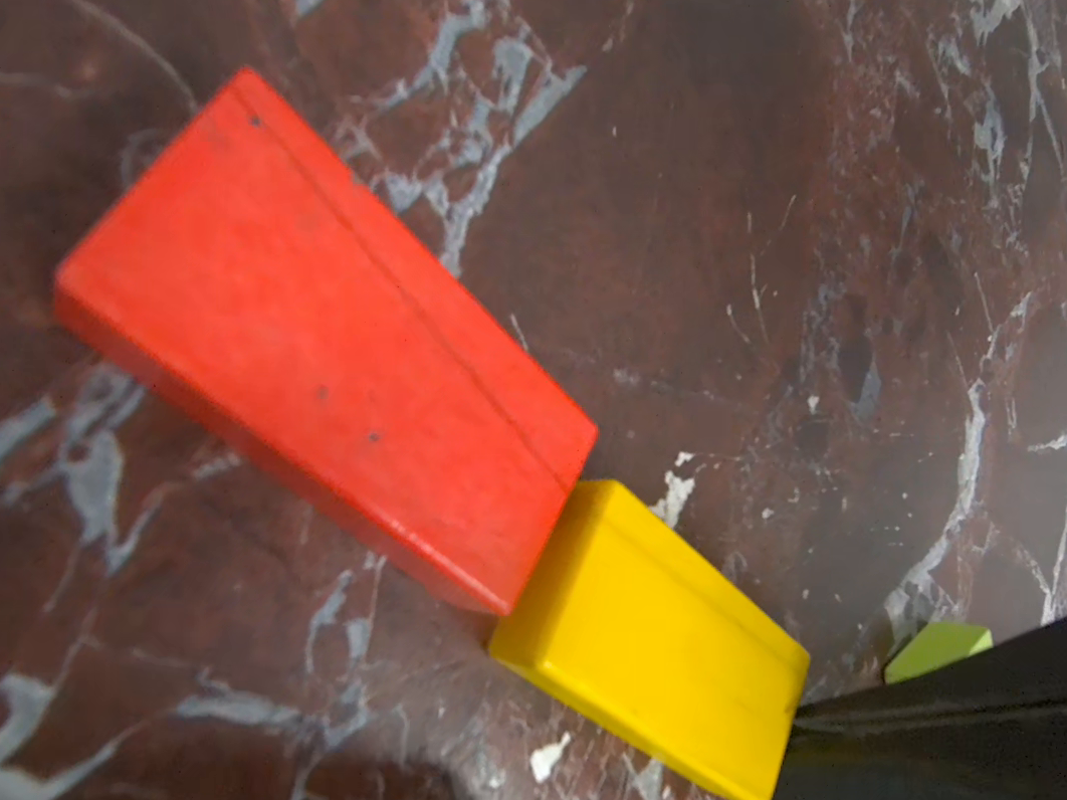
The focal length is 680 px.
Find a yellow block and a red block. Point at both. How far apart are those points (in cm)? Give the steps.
Yellow block: pixel (634, 631), depth ≈ 10.1 cm
Red block: pixel (246, 283), depth ≈ 7.0 cm
Gap across the image ≈ 6.0 cm
Depth gap = 10.1 - 7.0 = 3.1 cm
Total distance = √(gap across the image² + depth gap²) = √(6.0² + 3.1²) = 6.8 cm
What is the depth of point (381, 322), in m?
0.08
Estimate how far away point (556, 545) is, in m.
0.10
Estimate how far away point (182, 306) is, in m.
0.07
